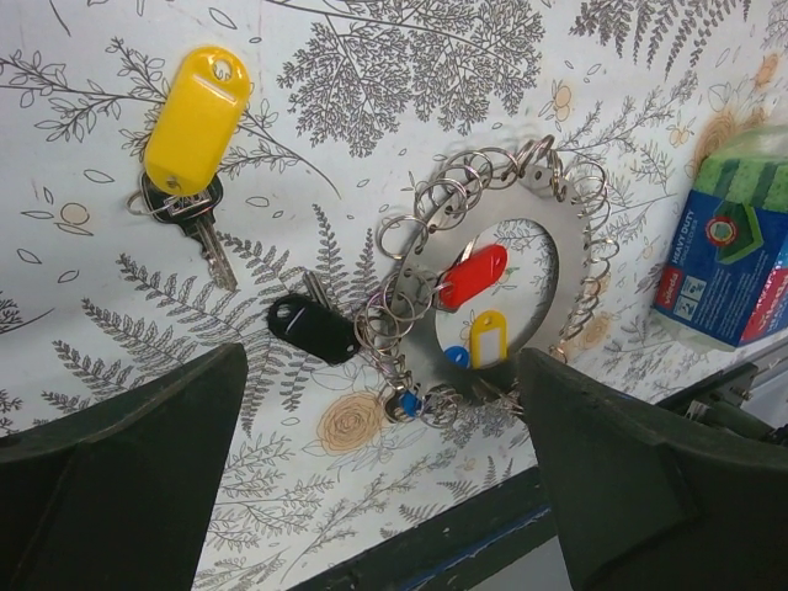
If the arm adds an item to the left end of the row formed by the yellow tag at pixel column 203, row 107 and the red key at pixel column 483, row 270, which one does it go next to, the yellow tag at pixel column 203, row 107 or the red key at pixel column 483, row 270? the yellow tag
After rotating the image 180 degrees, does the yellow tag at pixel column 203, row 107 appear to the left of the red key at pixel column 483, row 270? no
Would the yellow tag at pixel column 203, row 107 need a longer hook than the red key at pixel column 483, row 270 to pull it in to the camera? no
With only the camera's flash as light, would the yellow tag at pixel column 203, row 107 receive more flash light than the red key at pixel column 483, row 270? yes
